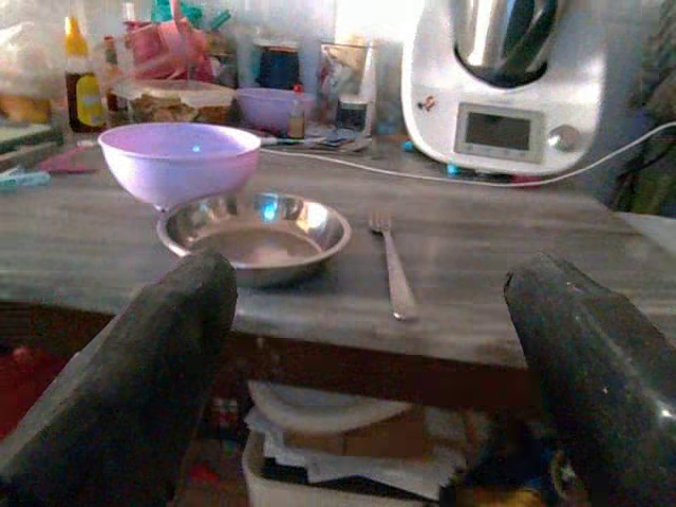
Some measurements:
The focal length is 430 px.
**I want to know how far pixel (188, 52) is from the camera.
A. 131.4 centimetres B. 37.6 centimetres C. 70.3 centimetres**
C.

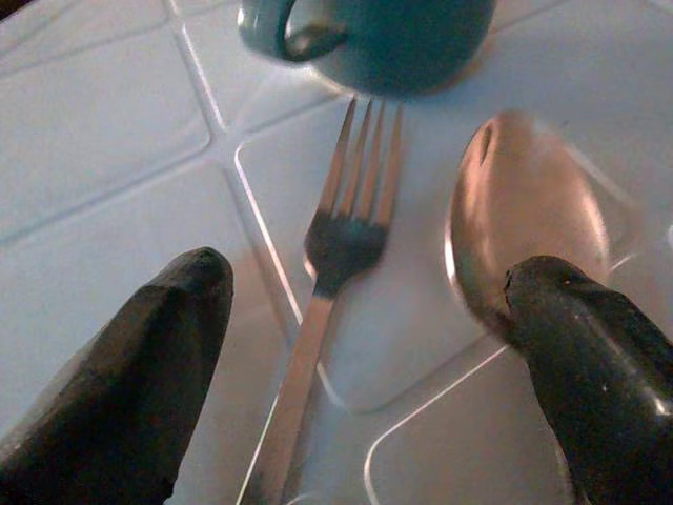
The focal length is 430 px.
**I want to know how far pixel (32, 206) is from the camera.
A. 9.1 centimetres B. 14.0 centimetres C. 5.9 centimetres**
B.

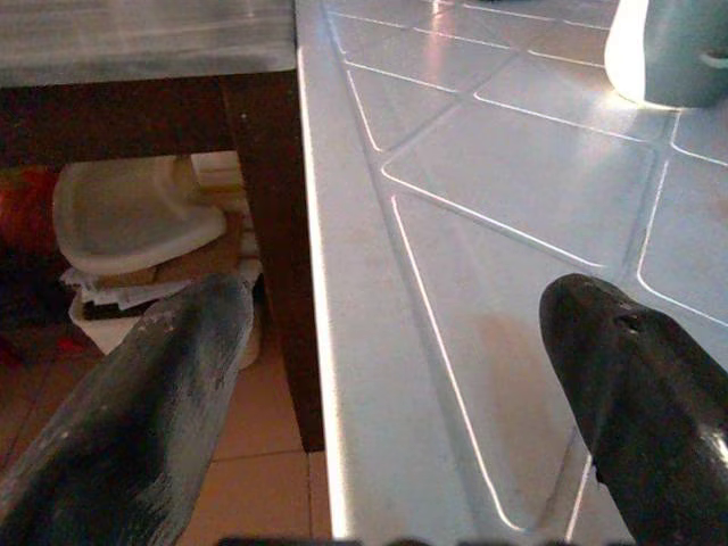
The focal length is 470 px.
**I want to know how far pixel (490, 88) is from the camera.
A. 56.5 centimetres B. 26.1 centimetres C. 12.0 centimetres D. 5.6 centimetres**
B.

